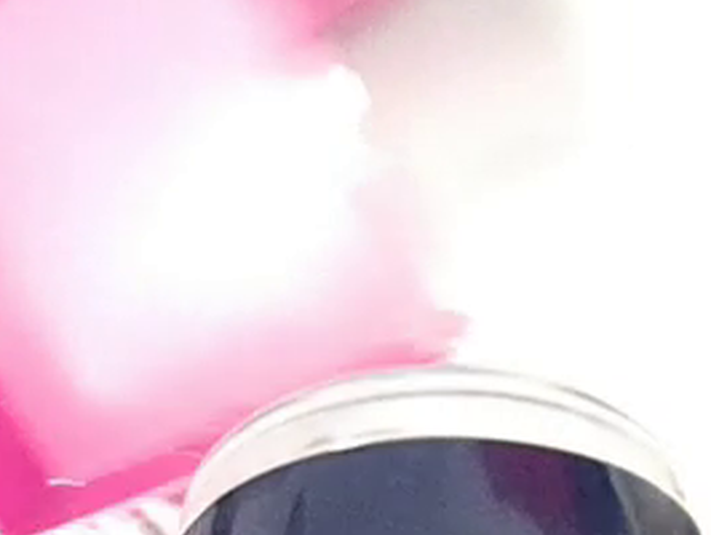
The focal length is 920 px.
pixel (522, 405) depth: 93 mm
camera-to-pixel (271, 316) distance: 239 mm
pixel (300, 92) z-depth: 195 mm
farther from camera (pixel (17, 33) vs pixel (567, 308)): pixel (567, 308)
